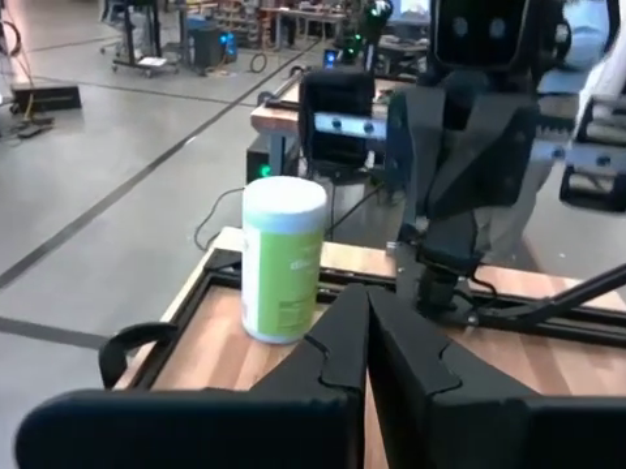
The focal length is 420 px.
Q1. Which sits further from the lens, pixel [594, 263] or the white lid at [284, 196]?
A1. pixel [594, 263]

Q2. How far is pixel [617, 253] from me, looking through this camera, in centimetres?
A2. 269.5 centimetres

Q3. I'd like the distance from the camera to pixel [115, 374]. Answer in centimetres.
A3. 54.1 centimetres

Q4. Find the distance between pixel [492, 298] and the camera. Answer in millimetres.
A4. 685 millimetres

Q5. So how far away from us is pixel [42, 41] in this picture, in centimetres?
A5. 542.7 centimetres

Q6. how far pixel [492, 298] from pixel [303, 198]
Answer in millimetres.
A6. 378 millimetres

